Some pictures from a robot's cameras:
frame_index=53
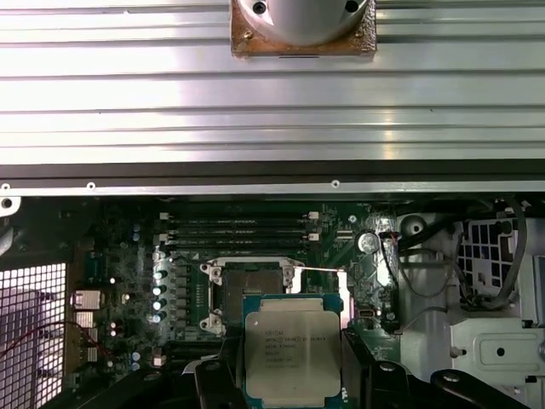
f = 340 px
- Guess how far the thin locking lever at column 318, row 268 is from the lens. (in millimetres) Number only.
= 329
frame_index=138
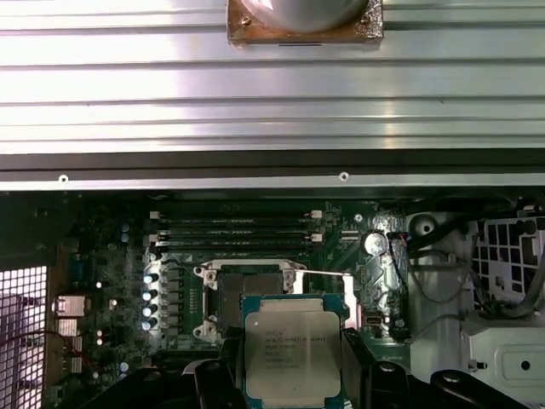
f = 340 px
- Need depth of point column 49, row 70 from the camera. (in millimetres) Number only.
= 347
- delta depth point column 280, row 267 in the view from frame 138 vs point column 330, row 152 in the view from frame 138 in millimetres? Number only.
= 143
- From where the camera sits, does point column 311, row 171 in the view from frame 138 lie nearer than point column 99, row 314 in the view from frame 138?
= Yep.
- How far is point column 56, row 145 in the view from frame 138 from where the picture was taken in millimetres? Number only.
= 341
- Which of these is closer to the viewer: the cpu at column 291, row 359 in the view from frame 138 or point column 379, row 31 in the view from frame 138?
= cpu at column 291, row 359 in the view from frame 138
